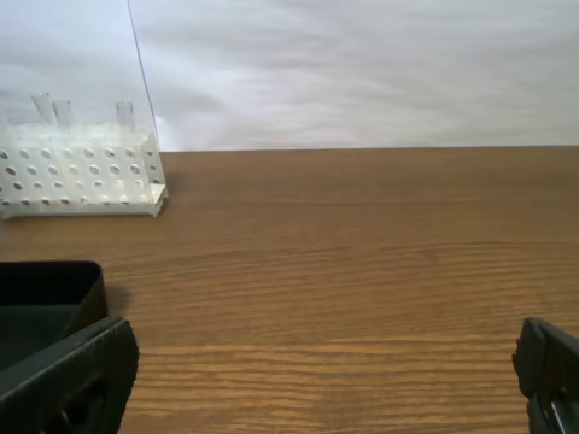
<question>Along the approach direction, how far is the tray at (13, 326) past the fingertips?</question>
<answer>About 0.161 m.</answer>
<question>The rack at (68, 169) within 0.7 m of the fingers' ends?</question>
<answer>yes</answer>
<question>Is the tray at (13, 326) positioned to the left or right of the gripper in this frame?</question>
<answer>Easy: left.</answer>
